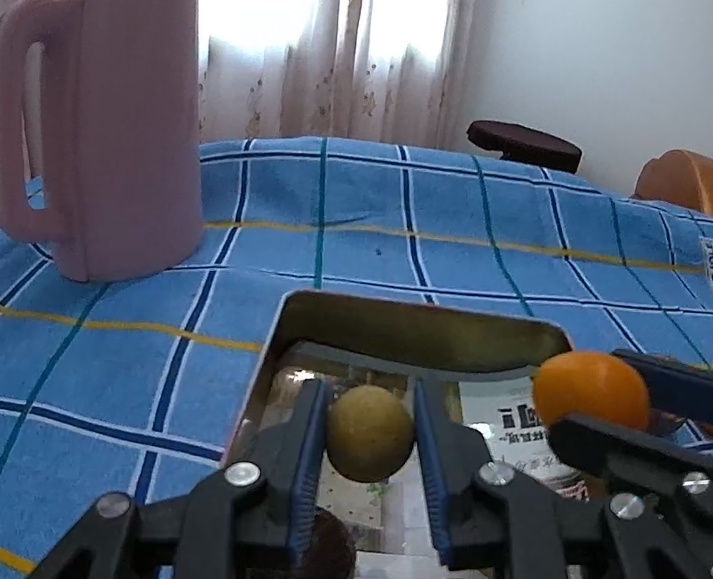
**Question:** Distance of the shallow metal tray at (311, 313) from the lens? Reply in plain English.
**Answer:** I'd estimate 22.3 centimeters.

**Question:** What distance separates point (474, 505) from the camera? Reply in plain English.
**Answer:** Approximately 7.4 centimeters.

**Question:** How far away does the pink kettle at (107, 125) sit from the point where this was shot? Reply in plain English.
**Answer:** About 23.3 centimeters from the camera.

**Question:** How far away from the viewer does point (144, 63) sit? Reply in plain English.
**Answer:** Maybe 23.1 centimeters.

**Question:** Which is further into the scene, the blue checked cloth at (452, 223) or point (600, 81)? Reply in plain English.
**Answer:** Point (600, 81) lies farther out.

